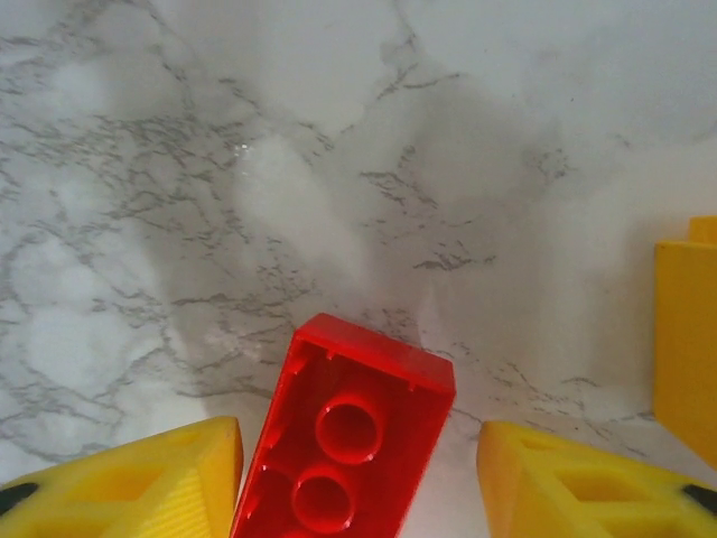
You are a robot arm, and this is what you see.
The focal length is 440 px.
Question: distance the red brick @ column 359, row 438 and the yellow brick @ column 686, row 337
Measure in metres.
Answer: 0.064 metres

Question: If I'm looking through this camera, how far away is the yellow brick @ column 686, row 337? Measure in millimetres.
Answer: 81 millimetres

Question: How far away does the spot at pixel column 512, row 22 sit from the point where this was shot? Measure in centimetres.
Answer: 9.1 centimetres

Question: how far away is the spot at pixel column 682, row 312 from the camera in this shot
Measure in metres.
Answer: 0.082 metres

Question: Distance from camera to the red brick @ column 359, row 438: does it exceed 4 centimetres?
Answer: yes

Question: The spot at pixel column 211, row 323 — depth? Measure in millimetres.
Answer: 109 millimetres

